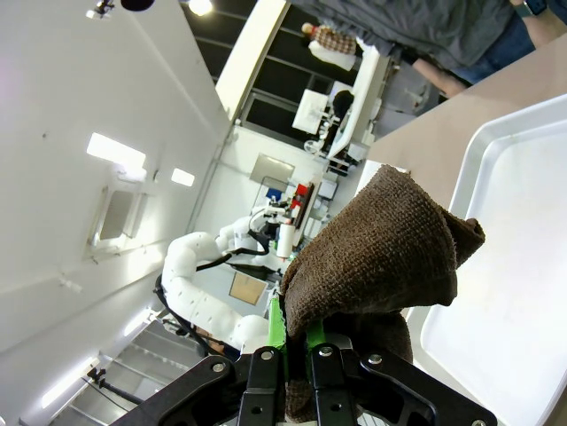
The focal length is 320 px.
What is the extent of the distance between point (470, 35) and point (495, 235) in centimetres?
41.9

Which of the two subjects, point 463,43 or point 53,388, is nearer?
point 463,43

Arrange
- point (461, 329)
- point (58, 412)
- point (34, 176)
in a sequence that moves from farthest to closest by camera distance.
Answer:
point (58, 412), point (34, 176), point (461, 329)

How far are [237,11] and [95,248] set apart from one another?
511.8cm

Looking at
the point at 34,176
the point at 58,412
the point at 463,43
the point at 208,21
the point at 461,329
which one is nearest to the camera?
the point at 461,329

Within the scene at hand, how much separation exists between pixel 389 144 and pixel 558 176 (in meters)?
0.733

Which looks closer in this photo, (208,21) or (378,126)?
(378,126)

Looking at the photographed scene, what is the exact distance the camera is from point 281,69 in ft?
19.383

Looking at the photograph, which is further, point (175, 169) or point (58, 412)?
point (175, 169)

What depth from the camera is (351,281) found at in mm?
109

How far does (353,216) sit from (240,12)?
665.7cm

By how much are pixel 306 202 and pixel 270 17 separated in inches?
191.44

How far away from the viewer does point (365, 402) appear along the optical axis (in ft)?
0.299

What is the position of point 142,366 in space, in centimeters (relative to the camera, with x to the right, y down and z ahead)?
(-191.4, 198.5, 377.9)

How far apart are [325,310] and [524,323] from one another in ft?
0.913

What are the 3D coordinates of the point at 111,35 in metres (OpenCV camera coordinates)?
(-1.240, -1.319, 1.827)

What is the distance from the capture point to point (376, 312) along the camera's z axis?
0.398 ft

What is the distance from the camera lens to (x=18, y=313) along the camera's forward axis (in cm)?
175.5

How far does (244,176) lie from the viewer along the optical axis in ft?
19.729

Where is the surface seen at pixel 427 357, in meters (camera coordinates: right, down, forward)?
(0.196, 0.188, 0.388)

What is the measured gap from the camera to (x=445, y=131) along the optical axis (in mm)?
602

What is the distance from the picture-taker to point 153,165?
3510mm

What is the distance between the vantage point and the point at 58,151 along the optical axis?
72.63 inches
